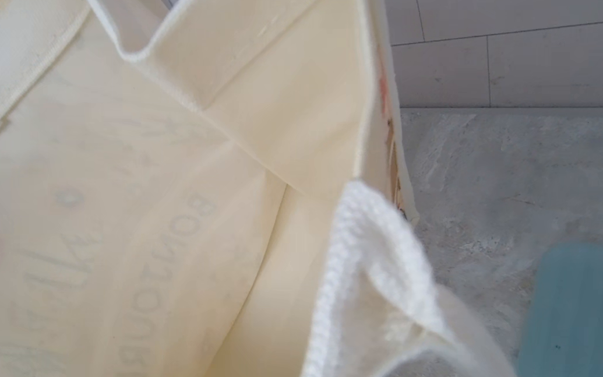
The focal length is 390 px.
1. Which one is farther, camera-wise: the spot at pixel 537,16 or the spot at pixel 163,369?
the spot at pixel 537,16
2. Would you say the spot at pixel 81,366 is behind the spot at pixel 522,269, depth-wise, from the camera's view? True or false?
false
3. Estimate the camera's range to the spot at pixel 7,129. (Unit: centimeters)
~18.3 cm
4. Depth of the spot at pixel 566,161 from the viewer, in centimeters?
~41.0 cm
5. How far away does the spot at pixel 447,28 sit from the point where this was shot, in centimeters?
~40.2 cm
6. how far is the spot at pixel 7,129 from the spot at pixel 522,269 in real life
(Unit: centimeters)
~40.1 cm
